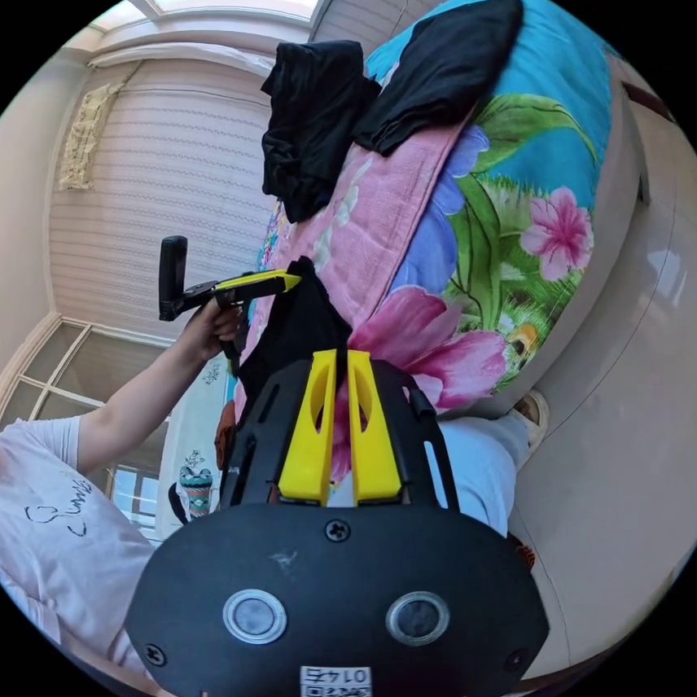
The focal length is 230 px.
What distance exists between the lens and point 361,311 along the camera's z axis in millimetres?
279

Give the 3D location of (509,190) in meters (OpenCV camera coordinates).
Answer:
(0.151, -0.145, 0.151)

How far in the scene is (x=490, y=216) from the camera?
0.17 metres

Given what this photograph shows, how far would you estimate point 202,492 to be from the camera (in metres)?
1.12

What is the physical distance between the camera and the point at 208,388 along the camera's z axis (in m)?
2.22

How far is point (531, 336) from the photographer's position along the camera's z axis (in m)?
0.20

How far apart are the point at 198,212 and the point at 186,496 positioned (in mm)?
2585

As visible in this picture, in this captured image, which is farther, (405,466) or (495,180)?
(495,180)

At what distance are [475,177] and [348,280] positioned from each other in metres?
0.20

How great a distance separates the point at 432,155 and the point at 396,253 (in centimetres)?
11.4

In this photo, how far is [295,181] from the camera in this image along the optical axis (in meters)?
0.47

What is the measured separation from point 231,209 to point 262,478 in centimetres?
269.4

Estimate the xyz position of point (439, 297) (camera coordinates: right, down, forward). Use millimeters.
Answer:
(90, -50, 215)

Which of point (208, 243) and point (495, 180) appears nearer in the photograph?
point (495, 180)

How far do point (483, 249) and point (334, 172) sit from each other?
0.42 metres

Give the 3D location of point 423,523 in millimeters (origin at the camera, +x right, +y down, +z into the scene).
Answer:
(19, 43, 45)

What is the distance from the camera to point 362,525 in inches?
1.78

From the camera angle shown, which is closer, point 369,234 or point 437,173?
point 437,173

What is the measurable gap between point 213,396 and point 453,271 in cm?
258.9

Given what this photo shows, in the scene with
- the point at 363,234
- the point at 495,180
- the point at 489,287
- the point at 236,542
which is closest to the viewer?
the point at 236,542

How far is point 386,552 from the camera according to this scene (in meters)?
0.04

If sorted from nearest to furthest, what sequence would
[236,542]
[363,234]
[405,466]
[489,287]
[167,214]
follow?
[236,542] → [405,466] → [489,287] → [363,234] → [167,214]

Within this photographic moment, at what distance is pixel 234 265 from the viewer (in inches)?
91.83
